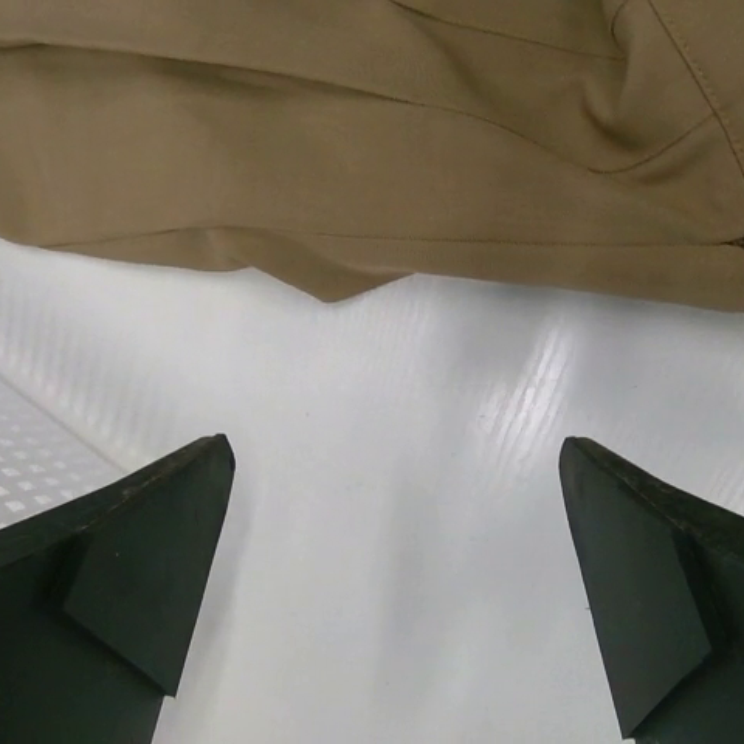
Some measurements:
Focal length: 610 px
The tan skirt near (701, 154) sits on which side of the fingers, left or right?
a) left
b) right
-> b
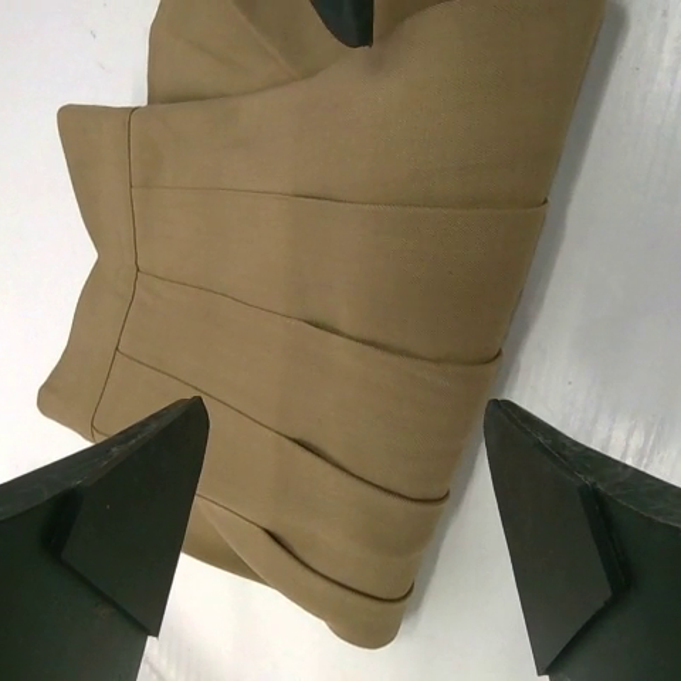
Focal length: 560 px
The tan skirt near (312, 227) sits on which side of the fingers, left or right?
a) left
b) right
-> a
